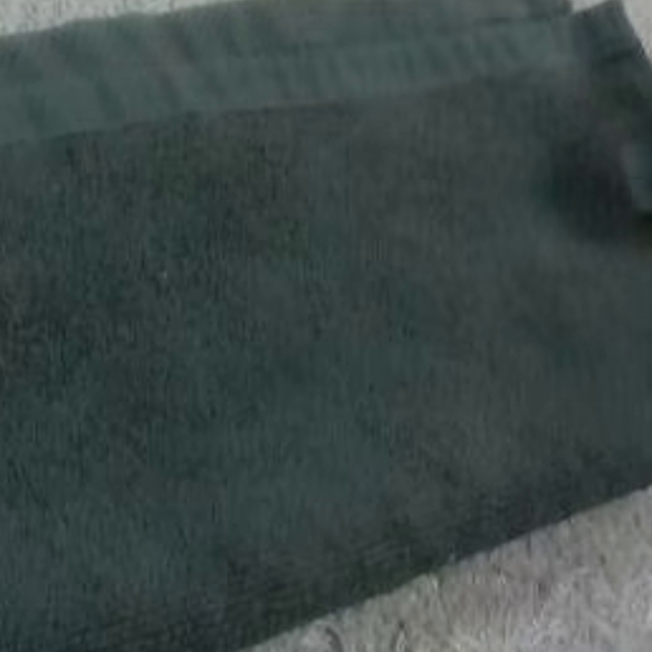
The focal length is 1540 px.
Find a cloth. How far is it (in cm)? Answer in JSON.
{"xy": [72, 360], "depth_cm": 30.5}
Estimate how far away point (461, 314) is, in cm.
35.6
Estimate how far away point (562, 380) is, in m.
0.362
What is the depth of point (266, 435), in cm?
31.7
